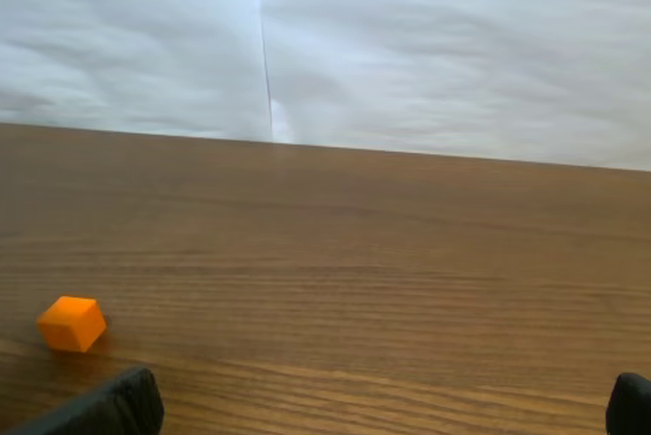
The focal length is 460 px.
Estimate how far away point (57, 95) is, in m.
0.646
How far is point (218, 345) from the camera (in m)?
0.331
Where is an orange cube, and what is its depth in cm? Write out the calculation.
Position in the image: (71, 320)
Opposite edges: (50, 344), (95, 303)
Apparent size = sqrt((95 - 50)**2 + (344 - 303)**2) = 61 px
Physical size ~ 4.0 cm
Distance = focal length * physical size / apparent size = 460 * 4.0 / 61 = 30.2 cm
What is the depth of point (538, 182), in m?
0.565
